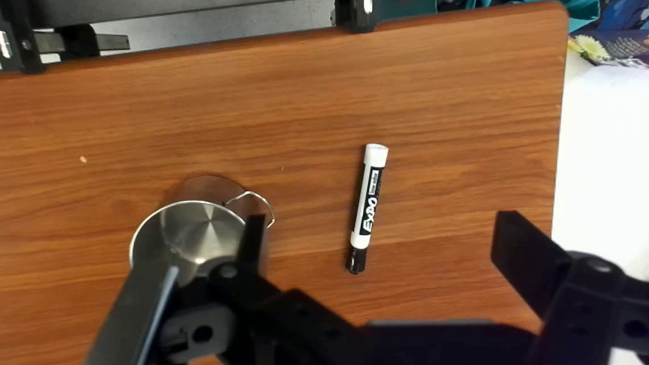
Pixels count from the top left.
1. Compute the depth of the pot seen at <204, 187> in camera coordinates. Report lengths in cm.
33 cm
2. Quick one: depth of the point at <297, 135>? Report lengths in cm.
35 cm
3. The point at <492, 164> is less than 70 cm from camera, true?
yes
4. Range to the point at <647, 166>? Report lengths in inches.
47 in
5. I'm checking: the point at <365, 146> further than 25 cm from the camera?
yes
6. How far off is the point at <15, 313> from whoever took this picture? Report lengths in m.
0.39 m
